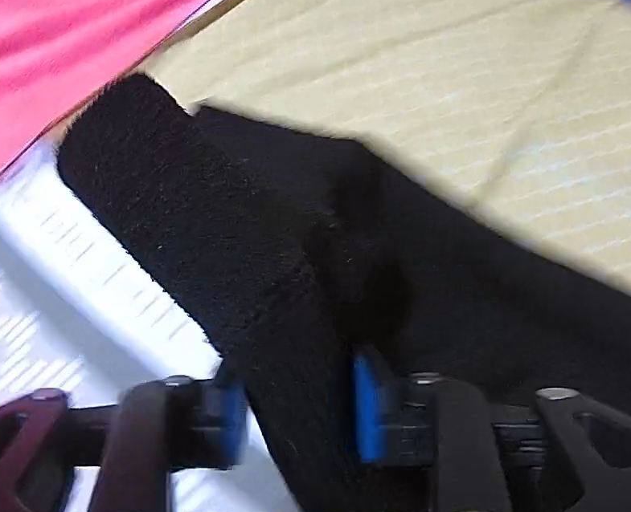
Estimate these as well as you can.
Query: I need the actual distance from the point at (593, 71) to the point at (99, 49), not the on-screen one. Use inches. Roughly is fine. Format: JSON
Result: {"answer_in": 12}
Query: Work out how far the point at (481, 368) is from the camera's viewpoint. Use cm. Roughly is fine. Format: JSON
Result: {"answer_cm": 20}
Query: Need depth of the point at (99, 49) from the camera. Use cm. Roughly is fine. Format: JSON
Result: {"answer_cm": 38}
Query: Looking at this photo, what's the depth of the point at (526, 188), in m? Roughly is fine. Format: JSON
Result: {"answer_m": 0.25}
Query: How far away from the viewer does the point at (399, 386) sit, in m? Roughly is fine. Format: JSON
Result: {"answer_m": 0.10}
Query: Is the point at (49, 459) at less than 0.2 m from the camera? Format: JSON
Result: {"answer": true}
